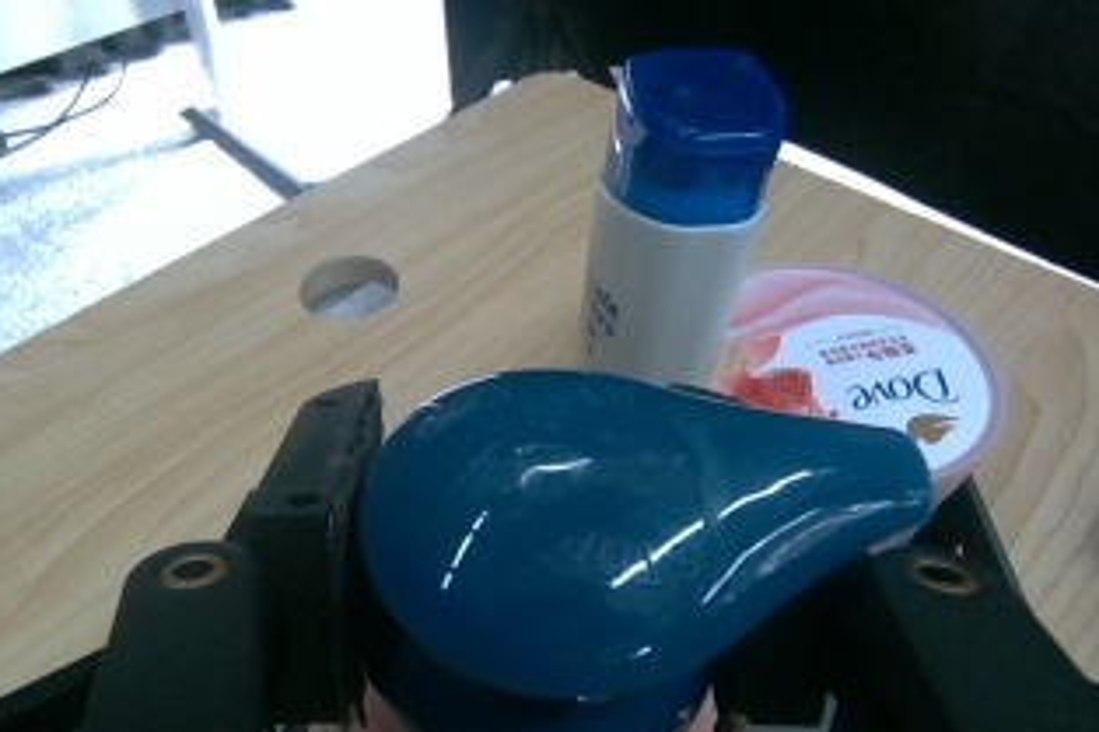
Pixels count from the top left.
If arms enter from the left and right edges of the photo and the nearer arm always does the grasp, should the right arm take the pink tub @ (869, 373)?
yes
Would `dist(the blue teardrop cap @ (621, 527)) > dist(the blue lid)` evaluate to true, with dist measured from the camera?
no
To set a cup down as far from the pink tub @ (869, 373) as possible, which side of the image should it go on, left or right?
left
